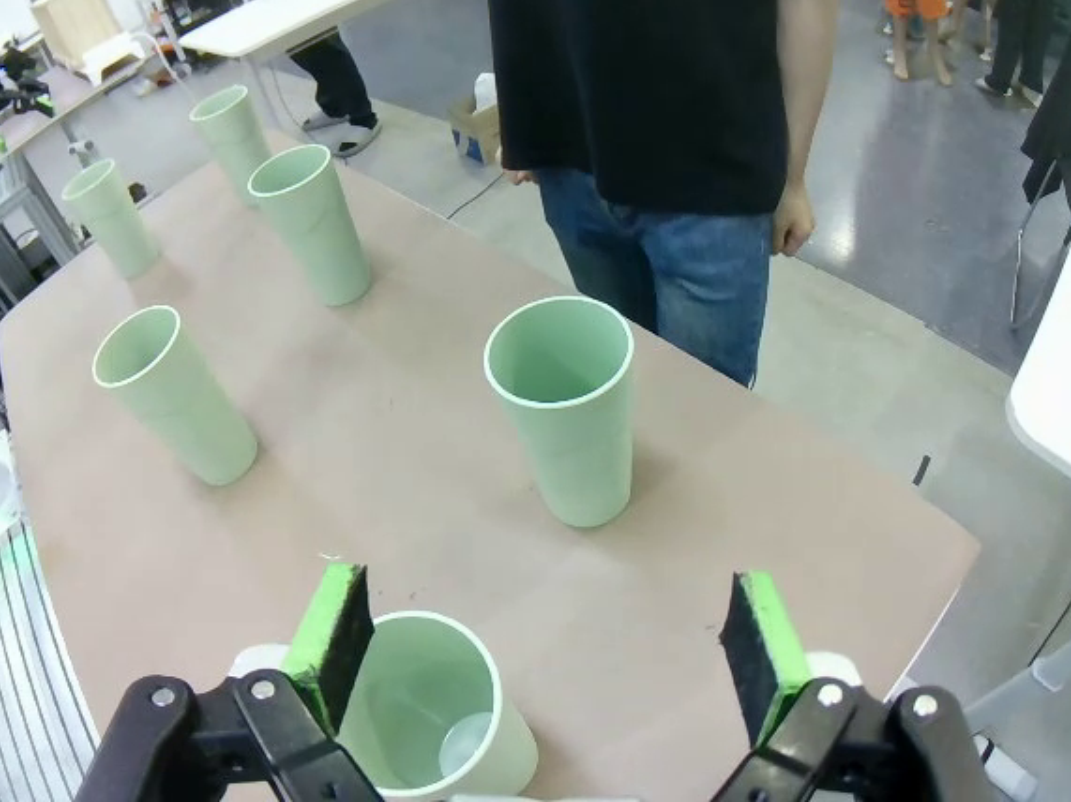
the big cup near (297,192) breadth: 0.07m
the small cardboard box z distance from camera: 2.35m
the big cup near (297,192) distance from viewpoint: 0.60m
